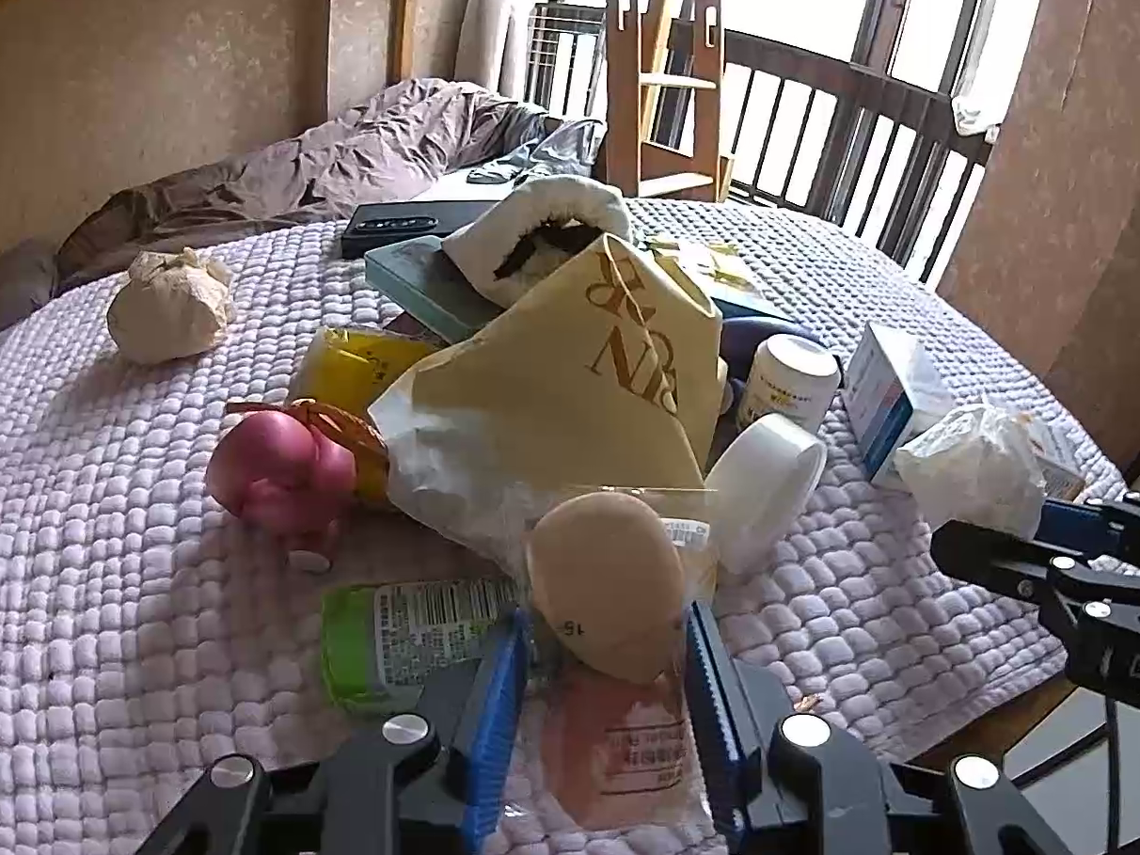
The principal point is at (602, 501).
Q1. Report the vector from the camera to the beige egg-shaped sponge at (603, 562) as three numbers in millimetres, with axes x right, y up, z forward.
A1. (1, -14, 106)

